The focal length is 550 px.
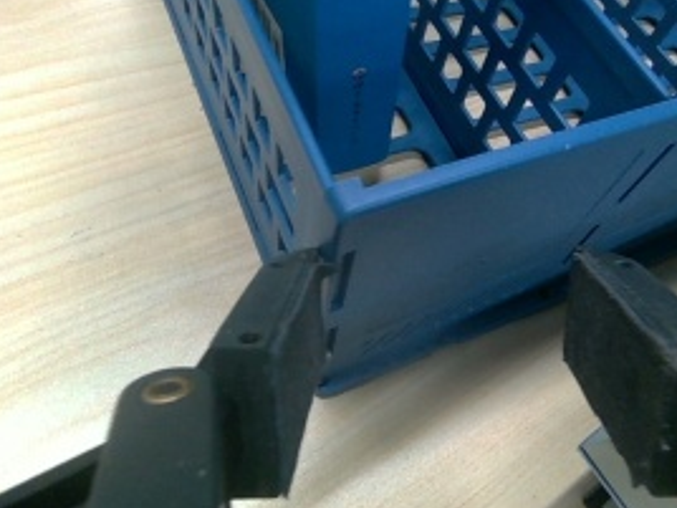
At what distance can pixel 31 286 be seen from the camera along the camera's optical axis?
6.97 inches

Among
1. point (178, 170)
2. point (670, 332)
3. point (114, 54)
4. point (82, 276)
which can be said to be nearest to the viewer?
point (670, 332)

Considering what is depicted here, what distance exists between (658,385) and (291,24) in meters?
0.134

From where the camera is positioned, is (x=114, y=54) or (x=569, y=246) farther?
(x=114, y=54)

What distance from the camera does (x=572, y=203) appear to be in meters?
0.114

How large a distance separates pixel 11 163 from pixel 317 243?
0.498 ft

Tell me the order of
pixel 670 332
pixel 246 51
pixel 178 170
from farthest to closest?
pixel 178 170 → pixel 246 51 → pixel 670 332

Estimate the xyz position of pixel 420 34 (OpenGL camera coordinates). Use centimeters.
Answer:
(3.6, 9.4, -23.3)

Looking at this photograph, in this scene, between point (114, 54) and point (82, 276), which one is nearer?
point (82, 276)

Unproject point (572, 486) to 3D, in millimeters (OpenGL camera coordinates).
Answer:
(72, -71, -161)

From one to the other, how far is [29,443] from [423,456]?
109 millimetres

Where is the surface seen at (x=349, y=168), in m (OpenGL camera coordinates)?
(0.005, 0.032, -0.205)

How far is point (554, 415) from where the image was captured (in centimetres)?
17.1

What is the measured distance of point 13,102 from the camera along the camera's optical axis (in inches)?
8.27

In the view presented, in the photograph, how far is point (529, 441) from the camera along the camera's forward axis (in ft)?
0.547

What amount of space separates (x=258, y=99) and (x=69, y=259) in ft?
0.348

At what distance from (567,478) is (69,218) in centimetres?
18.0

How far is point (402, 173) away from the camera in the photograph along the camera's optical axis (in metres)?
0.211

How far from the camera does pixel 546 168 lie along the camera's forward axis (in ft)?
0.294

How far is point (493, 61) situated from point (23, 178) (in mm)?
168

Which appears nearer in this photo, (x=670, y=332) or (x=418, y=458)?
(x=670, y=332)

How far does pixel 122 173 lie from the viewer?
0.657 ft

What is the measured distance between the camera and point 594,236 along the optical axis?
0.159 metres
